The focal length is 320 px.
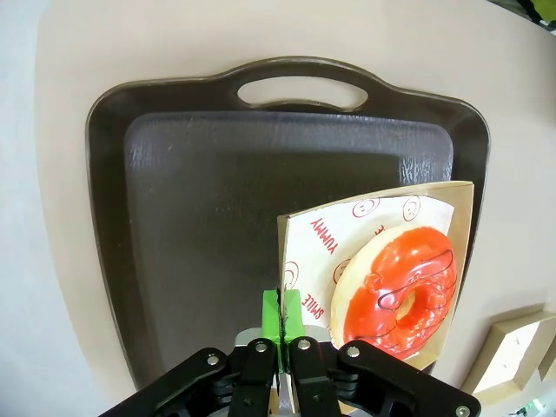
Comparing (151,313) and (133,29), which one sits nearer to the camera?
(133,29)

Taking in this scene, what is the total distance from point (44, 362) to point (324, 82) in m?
0.41

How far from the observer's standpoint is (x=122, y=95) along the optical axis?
18.0cm

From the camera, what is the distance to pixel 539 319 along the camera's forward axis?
0.898 ft

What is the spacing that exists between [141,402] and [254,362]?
0.127 feet

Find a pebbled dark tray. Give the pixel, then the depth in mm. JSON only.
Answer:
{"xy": [201, 217], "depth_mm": 225}

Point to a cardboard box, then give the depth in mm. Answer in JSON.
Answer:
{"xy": [464, 227], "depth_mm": 183}

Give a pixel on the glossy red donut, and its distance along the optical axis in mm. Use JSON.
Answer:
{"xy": [400, 291], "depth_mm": 156}

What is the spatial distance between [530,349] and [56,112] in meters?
0.61

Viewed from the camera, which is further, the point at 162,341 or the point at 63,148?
the point at 162,341

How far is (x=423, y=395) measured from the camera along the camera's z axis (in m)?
0.07

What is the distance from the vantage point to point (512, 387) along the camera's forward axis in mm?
321

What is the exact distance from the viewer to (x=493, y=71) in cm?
20.6

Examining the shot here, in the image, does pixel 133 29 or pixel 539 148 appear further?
pixel 539 148

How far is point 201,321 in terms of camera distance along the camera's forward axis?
0.25 meters

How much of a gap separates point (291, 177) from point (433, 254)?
11.0 cm

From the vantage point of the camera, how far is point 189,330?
0.831 feet

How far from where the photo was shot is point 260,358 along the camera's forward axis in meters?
0.10

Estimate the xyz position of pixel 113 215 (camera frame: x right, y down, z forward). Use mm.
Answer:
(-120, 2, 209)

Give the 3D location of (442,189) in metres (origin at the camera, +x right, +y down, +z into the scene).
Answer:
(0.098, -0.014, 0.170)
